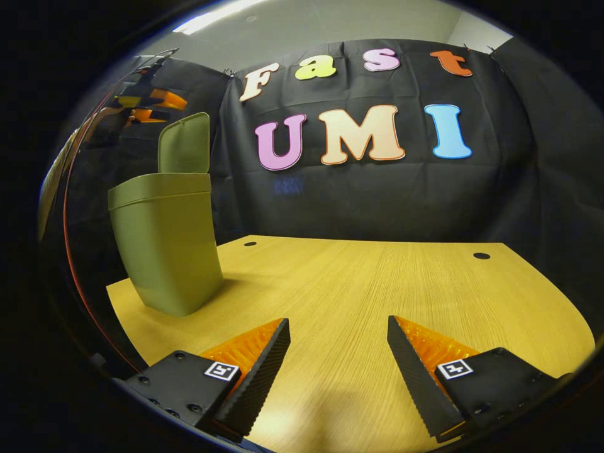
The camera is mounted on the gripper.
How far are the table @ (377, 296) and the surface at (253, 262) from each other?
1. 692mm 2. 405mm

2

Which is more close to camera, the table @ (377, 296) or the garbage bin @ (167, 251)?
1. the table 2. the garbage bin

2

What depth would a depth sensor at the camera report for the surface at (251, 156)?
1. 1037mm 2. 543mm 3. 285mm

1

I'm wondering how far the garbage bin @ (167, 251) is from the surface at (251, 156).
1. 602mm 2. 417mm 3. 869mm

3

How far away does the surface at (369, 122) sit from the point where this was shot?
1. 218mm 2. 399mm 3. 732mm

3

